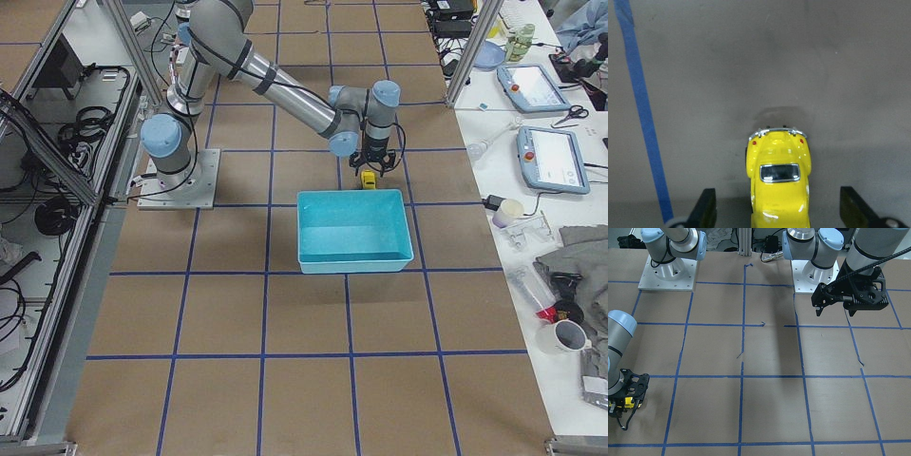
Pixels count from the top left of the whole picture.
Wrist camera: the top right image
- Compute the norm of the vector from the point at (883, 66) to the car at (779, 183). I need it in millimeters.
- 107 millimeters
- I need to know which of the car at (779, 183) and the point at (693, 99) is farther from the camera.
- the point at (693, 99)
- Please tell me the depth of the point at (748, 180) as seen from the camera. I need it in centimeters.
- 18.3 centimeters
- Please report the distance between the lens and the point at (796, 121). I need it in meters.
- 0.166 meters
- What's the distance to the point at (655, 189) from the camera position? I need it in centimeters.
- 18.7 centimeters
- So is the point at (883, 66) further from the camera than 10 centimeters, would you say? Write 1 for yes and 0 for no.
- 1
